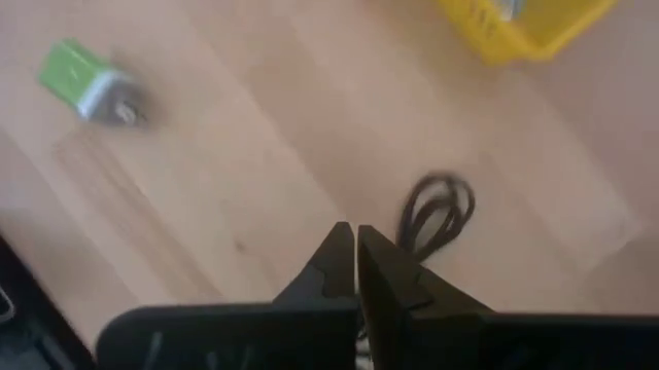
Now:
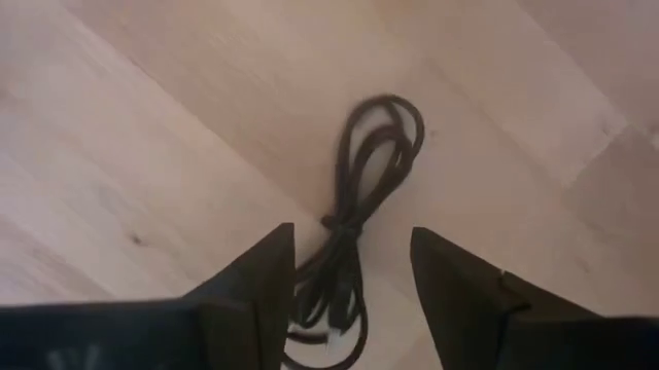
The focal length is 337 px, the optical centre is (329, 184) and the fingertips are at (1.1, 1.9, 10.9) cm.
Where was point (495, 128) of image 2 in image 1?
[532, 215]
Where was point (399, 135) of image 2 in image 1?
[453, 206]
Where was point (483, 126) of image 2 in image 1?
[522, 211]
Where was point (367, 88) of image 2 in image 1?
[434, 164]
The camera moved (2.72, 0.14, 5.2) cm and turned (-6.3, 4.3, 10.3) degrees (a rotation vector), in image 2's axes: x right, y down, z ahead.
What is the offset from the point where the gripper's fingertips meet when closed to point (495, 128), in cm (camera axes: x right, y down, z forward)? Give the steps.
Same point in image 1: (532, 215)
Lens distortion: small
Corrected for the turn = (532, 215) rotated by (6.3, -4.3, -10.3) degrees = (498, 144)
Shift in y = 144 − 128 = 16 px
Pixels from centre = 144 − 184 = -40 px
Depth = (focal length × move down − pixels from centre × move ahead) / shift = (337 × 0.14 − (-40) × 5.2) / 16 = (47.18 − (-208)) / 16 = 255.18 / 16 = 15.9 cm
Right of the camera = (x − centre x) × depth / focal length = (495 − 329) × 15.9 / 337 = 7.8 cm
Down from the camera = (y − centre y) × depth / focal length = (128 − 184) × 15.9 / 337 = -2.6 cm
Offset = (right, down, depth) − fingertips = (7.8, -2.6, 15.9) − (1.1, 1.9, 10.9) = (6.7, -4.5, 5.0) cm
Between the fingers? no
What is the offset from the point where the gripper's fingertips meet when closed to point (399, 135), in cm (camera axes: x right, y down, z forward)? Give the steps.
Same point in image 1: (453, 206)
Lens distortion: small
Corrected for the turn = (453, 206) rotated by (6.3, -4.3, -10.3) degrees = (424, 149)
Shift in x = 424 − 399 = 25 px
Pixels from centre = 424 − 329 = 95 px
Depth = (focal length × move right − pixels from centre × move ahead) / shift = (337 × 2.72 − 95 × 5.2) / 25 = (916.64 − 494) / 25 = 422.64 / 25 = 16.9 cm
Right of the camera = (x − centre x) × depth / focal length = (399 − 329) × 16.9 / 337 = 3.5 cm
Down from the camera = (y − centre y) × depth / focal length = (135 − 184) × 16.9 / 337 = -2.5 cm
Offset = (right, down, depth) − fingertips = (3.5, -2.5, 16.9) − (1.1, 1.9, 10.9) = (2.4, -4.4, 6.0) cm
Between the fingers? no
